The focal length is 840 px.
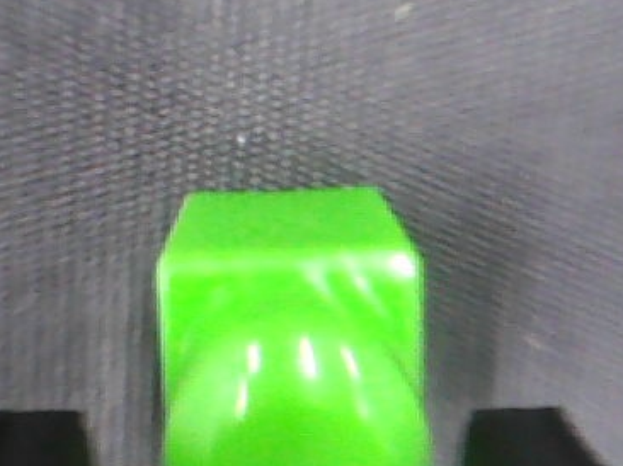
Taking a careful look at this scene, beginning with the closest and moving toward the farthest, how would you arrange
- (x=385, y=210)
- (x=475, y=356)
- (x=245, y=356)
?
(x=245, y=356) → (x=385, y=210) → (x=475, y=356)

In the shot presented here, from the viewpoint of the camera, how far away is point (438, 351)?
0.462 ft

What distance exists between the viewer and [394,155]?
0.432 feet

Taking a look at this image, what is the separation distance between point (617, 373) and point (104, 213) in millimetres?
88

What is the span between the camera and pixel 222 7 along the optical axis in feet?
0.41

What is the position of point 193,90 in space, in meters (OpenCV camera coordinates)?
(-0.018, -0.022, 0.127)

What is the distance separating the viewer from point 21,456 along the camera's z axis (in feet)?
0.32

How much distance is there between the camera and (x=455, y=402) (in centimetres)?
14.3

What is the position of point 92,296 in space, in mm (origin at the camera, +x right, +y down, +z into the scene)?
(-36, 10, 135)

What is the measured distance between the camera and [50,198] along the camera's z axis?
13.0 centimetres

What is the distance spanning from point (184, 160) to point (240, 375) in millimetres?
45

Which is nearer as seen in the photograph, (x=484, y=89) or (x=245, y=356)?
(x=245, y=356)

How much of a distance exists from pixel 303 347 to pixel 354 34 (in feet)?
0.18

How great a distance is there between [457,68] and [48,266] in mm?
71

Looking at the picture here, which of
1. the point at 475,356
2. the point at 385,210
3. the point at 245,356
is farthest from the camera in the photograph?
the point at 475,356

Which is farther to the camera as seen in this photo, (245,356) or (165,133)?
(165,133)

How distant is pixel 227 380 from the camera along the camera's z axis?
0.10 m

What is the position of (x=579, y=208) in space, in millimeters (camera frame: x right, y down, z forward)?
(42, -4, 135)

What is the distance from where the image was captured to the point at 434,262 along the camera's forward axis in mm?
136

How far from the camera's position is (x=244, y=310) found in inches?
3.83

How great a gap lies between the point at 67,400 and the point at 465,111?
8.0 centimetres

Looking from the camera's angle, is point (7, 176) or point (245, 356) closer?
point (245, 356)
